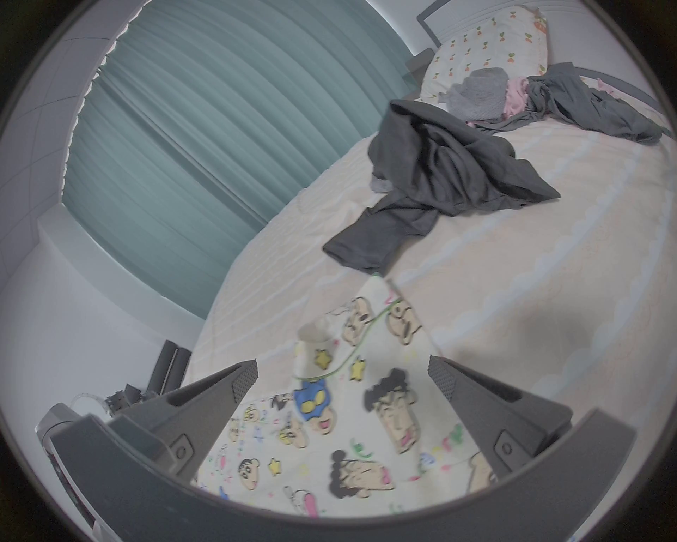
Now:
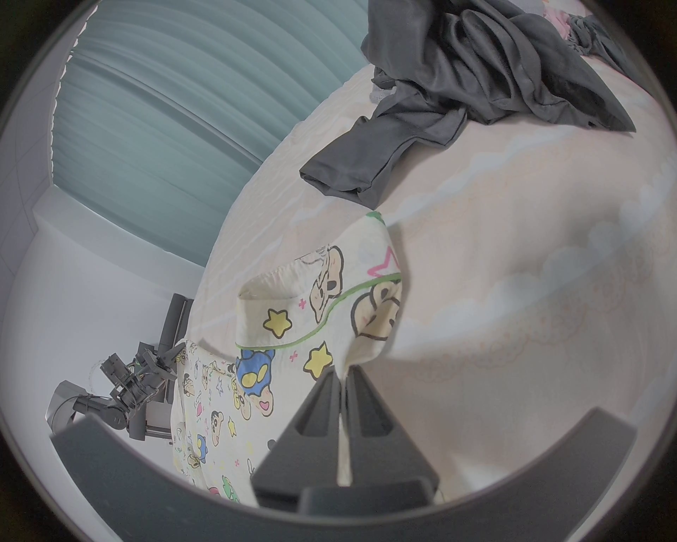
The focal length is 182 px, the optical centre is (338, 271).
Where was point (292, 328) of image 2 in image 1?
[333, 360]
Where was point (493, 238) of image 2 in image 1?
[452, 294]
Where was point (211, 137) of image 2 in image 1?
[221, 195]
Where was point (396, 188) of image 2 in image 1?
[395, 266]
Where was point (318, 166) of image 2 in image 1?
[338, 246]
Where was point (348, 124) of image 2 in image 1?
[355, 209]
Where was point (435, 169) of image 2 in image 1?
[419, 253]
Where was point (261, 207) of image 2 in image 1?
[276, 268]
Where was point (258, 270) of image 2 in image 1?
[284, 322]
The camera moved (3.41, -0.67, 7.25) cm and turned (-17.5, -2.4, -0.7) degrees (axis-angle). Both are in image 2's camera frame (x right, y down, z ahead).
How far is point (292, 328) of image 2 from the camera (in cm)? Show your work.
Same point in image 1: (333, 360)
Lens distortion: small
Without the rotation = (333, 360) rotated by (17.5, 2.4, 0.7) degrees = (340, 298)
Parallax in x = 340 - 292 = 48 px
Pixels from centre = 340 - 338 = 2 px
Depth = (focal length · move right - pixels from centre · move ahead) / parallax = (182 · 3.41 - 2 · 7.25) / 48 = (620.62 - 14.5) / 48 = 606.12 / 48 = 12.6 cm
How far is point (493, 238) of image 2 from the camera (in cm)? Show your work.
Same point in image 1: (452, 294)
Lens distortion: too large to triangulate
Estimated depth ≈ 7.2 cm
